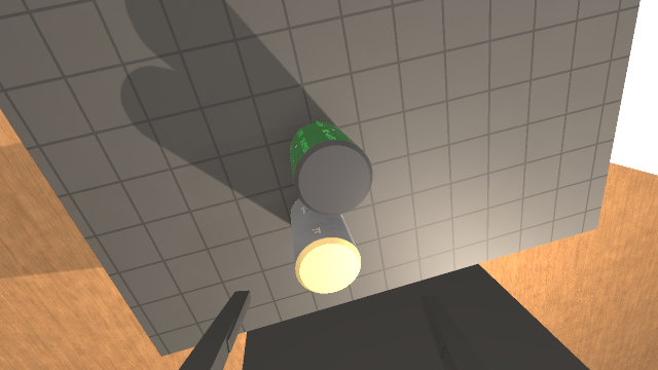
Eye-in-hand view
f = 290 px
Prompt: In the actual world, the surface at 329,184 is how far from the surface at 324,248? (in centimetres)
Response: Approx. 6.1 cm

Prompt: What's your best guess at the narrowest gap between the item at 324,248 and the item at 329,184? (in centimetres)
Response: Approx. 1.7 cm

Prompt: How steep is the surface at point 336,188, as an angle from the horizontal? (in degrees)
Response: Approx. 0°

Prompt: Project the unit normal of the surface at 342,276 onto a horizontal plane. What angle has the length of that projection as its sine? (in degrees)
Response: Approx. 0°

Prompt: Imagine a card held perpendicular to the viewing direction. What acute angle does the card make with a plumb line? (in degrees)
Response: Approx. 67°

